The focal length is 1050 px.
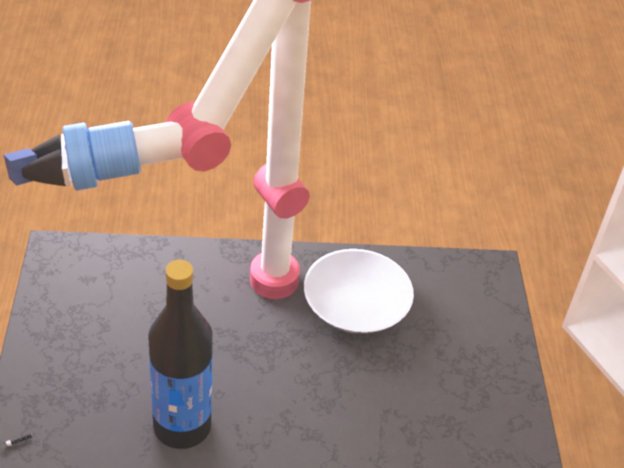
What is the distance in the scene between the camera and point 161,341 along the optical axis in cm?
121.5

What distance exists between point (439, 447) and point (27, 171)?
0.639m

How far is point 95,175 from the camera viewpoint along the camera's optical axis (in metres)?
1.165

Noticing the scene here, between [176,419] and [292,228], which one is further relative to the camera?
[292,228]

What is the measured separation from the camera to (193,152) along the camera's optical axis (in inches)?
45.84

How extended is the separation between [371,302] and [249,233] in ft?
3.947

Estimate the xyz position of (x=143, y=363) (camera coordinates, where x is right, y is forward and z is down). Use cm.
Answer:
(-23.2, 144.0, 17.8)

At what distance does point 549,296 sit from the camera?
264.6 centimetres

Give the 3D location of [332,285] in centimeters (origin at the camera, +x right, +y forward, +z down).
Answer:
(3.1, 155.8, 7.7)

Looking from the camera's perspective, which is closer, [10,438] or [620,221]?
[10,438]

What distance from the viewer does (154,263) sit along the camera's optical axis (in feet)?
5.158

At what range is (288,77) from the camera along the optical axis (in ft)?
4.154

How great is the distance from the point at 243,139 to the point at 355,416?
1672 millimetres

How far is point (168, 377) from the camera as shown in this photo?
1.245 meters

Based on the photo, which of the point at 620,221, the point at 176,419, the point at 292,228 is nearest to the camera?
the point at 176,419

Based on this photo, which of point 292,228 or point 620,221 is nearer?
point 292,228

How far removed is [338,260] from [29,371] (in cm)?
47.0

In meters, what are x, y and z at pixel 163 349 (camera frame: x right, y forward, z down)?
(-0.172, 1.216, 0.133)

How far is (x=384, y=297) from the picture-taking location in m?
1.551

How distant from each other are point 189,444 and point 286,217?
12.88 inches

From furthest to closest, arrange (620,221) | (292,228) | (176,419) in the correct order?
(620,221)
(292,228)
(176,419)

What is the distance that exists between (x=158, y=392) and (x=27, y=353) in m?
0.259

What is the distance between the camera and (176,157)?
46.64 inches
